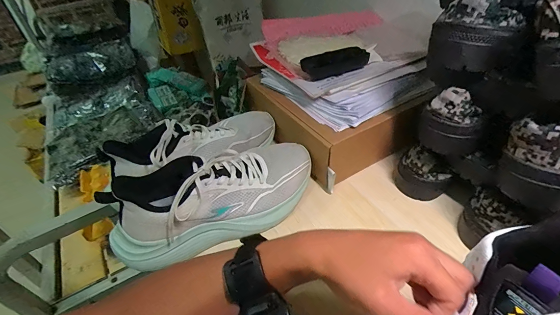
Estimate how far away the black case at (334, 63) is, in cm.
49.8
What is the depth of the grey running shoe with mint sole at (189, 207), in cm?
39.3
